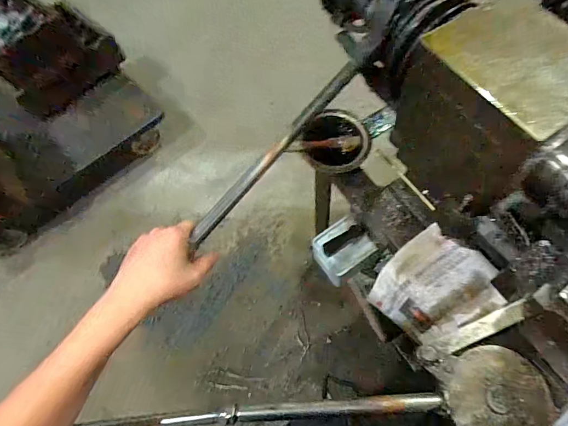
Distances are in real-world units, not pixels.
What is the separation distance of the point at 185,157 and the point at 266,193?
1.318 feet

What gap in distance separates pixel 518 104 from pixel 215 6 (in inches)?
51.04

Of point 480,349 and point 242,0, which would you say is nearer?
point 480,349

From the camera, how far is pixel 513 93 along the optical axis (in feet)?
1.10

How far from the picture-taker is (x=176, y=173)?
1.54 meters

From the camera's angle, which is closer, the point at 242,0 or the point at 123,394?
the point at 123,394

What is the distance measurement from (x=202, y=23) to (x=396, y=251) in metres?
1.18

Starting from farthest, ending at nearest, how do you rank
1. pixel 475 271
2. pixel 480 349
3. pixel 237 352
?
pixel 237 352 → pixel 475 271 → pixel 480 349

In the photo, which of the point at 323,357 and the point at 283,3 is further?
the point at 283,3

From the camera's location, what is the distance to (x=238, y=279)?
1.32 meters

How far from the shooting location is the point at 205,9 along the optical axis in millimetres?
1335

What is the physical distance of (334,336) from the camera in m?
1.23

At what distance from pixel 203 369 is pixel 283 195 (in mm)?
699

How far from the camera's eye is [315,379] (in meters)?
1.17

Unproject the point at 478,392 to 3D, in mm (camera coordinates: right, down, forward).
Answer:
(197, 182, 339)

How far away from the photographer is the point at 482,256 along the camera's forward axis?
1.668ft

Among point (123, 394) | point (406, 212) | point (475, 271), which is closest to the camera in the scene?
point (475, 271)

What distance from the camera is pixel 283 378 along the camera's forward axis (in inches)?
46.53

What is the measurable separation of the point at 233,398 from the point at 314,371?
0.28 m

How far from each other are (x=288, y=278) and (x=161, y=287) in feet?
3.40

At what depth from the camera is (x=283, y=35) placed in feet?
4.91

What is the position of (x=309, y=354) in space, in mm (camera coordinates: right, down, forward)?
(89, 478, 1192)

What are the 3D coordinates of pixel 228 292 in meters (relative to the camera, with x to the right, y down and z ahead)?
(-0.196, 0.289, 1.310)
